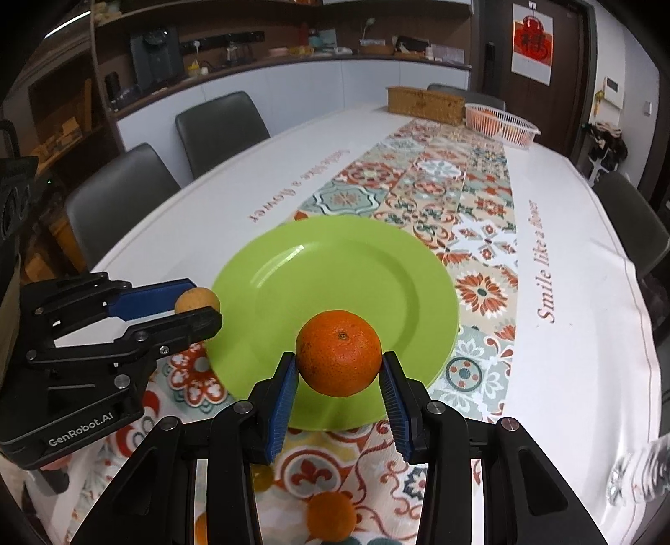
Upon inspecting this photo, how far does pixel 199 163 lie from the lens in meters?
0.779

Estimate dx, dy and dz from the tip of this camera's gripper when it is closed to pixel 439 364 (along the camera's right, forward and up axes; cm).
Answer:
(7.0, 3.7, -1.7)

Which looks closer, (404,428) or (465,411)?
(404,428)

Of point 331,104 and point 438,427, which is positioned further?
point 331,104

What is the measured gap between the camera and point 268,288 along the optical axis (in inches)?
9.49

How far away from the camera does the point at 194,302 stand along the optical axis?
0.143m

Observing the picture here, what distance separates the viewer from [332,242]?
26.9cm

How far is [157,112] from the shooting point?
593mm

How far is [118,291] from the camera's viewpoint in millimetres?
107

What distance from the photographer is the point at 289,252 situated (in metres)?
0.263

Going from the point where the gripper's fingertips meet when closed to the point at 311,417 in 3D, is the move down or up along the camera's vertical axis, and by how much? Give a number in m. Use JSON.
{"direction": "down", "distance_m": 0.046}

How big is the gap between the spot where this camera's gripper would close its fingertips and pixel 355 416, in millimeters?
50

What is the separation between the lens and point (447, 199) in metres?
0.340

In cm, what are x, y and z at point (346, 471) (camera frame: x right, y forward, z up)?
(0.5, 14.2, -12.2)

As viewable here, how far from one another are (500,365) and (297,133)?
688mm

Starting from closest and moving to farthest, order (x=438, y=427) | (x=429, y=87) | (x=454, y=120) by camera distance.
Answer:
(x=438, y=427), (x=454, y=120), (x=429, y=87)

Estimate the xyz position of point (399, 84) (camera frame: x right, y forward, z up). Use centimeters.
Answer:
(40.8, 131.1, 138.7)

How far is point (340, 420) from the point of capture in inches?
5.86

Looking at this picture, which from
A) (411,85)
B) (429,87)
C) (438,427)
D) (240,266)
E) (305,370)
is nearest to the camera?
(438,427)

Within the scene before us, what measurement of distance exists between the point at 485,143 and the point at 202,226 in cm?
71.0

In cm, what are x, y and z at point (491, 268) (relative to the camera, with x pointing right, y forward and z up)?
(16.8, 24.9, 2.2)

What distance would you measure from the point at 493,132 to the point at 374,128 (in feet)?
1.204

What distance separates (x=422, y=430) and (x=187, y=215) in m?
0.438

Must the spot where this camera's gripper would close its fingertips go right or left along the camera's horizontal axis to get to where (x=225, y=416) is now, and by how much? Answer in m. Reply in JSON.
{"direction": "left", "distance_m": 0.038}

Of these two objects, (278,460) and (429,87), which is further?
(429,87)

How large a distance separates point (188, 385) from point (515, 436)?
0.227 meters

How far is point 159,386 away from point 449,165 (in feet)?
1.801
